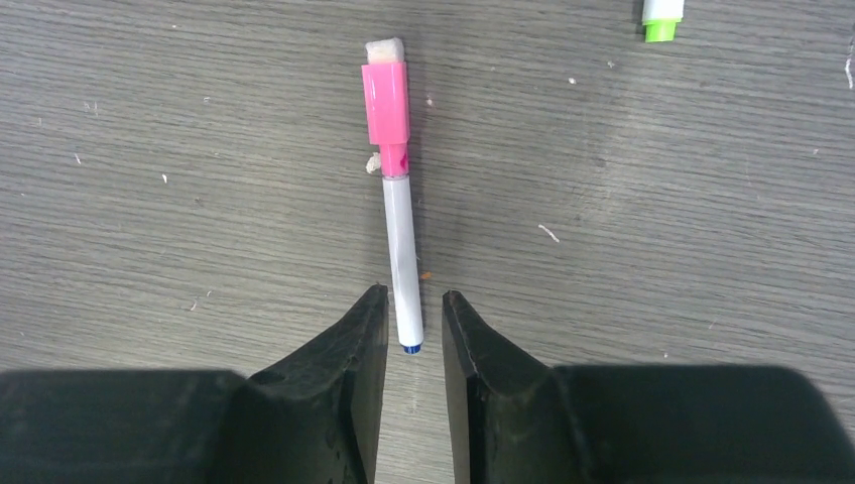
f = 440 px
Which way must the camera pan, left or right, for the neon green cap at [660, 30] to leave the frame without ever passing the middle?
Answer: Left
Swinging the camera left or right would put the neon green cap at [660, 30] closer to the centre of view. Which is it?
Answer: Right
